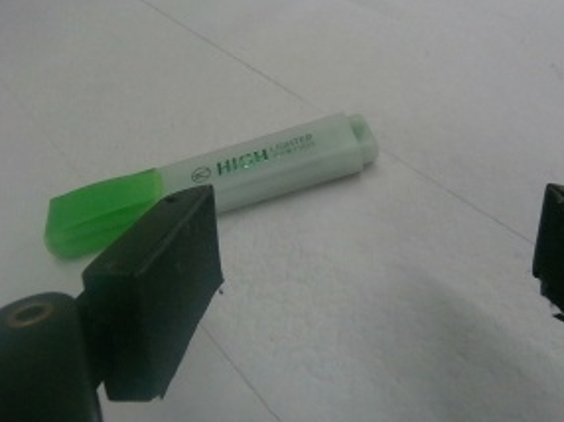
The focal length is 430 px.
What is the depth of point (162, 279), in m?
0.071
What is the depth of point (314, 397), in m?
0.120
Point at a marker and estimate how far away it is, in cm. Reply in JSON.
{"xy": [302, 156], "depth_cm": 15.6}
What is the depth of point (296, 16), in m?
0.240
